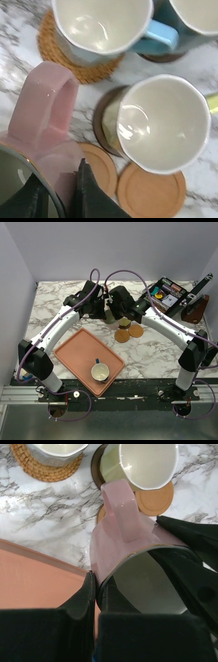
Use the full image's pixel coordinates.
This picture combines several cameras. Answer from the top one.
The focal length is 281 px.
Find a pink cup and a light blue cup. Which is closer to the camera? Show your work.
Pink cup: pixel (53, 142), depth ≈ 14.1 cm
Light blue cup: pixel (102, 6), depth ≈ 25.2 cm
Depths: 14.1 < 25.2
Answer: pink cup
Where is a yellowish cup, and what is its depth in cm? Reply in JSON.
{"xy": [159, 124], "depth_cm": 27.3}
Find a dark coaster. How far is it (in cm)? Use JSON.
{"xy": [98, 122], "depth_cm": 34.4}
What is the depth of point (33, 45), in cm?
33.9
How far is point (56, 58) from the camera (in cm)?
33.5
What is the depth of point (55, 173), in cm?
12.3
